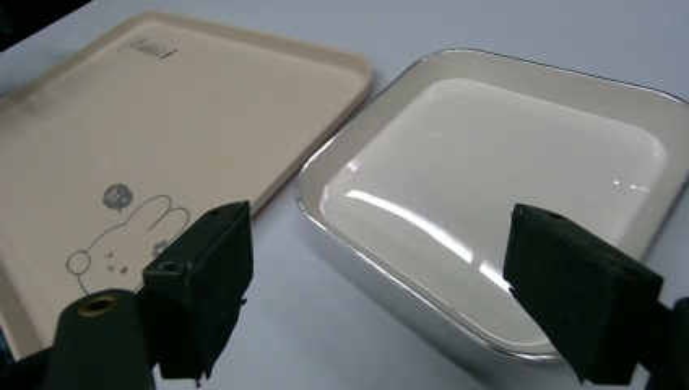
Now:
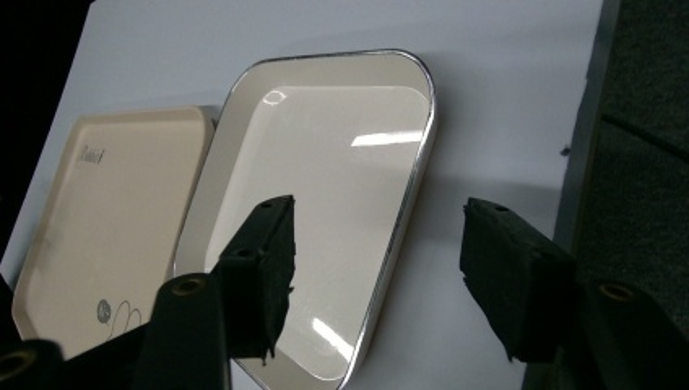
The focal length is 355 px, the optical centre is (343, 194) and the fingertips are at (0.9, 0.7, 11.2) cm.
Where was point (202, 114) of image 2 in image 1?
[369, 67]
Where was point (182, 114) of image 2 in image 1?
[333, 58]
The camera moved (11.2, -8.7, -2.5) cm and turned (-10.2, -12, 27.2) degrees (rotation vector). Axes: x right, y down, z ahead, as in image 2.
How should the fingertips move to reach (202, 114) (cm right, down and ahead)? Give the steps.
Same point in image 1: (369, 67)
Lens distortion: small
Corrected for the turn = (369, 67) rotated by (10.2, 12, -27.2) degrees = (364, -27)
Disparity in x = 364 - 202 = 162 px
Pixels from centre = 364 - 343 = 21 px
Depth = (focal length × move right - pixels from centre × move ahead) / disparity = (355 × 11.2 - 21 × (-2.5)) / 162 = (3976 - (-52.5)) / 162 = 4028.5 / 162 = 24.9 cm
Right of the camera = (x - centre x) × depth / focal length = (202 - 343) × 24.9 / 355 = -9.9 cm
Down from the camera = (y - centre y) × depth / focal length = (114 - 194) × 24.9 / 355 = -5.6 cm
Offset = (right, down, depth) - fingertips = (-9.9, -5.6, 24.9) - (0.9, 0.7, 11.2) = (-10.8, -6.3, 13.7) cm
Between the fingers? no
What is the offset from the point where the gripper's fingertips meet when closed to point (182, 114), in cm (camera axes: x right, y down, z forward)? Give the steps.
Same point in image 1: (333, 58)
Lens distortion: small
Corrected for the turn = (333, 58) rotated by (10.2, 12, -27.2) degrees = (325, -14)
Disparity in x = 325 - 182 = 143 px
Pixels from centre = 325 - 343 = -18 px
Depth = (focal length × move right - pixels from centre × move ahead) / disparity = (355 × 11.2 - (-18) × (-2.5)) / 143 = (3976 - 45) / 143 = 3931 / 143 = 27.5 cm
Right of the camera = (x - centre x) × depth / focal length = (182 - 343) × 27.5 / 355 = -12.5 cm
Down from the camera = (y - centre y) × depth / focal length = (114 - 194) × 27.5 / 355 = -6.2 cm
Offset = (right, down, depth) - fingertips = (-12.5, -6.2, 27.5) - (0.9, 0.7, 11.2) = (-13.4, -6.9, 16.3) cm
Between the fingers? no
